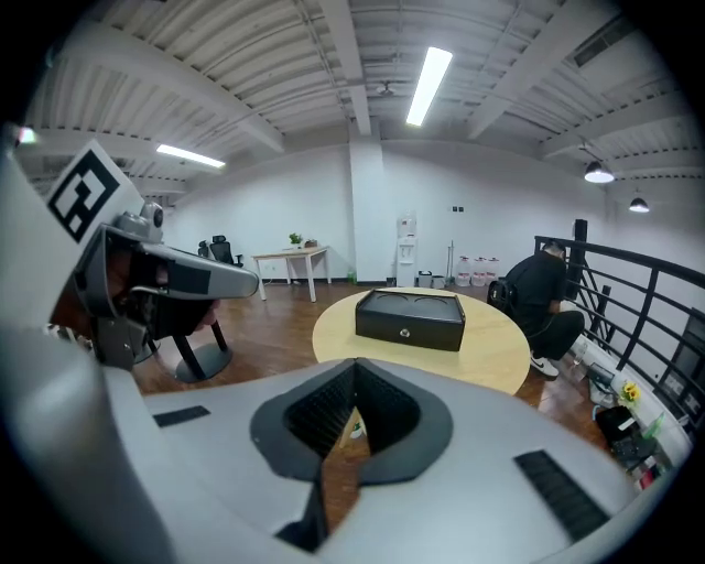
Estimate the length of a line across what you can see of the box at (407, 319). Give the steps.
Physical size ≈ 23.0 cm
Endpoints: (356, 316), (464, 324)
Size in pixels = √((464 - 356)² + (324 - 316)²) = 108 px
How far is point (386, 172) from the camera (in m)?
2.548
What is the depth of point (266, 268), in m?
3.428
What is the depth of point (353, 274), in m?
3.127
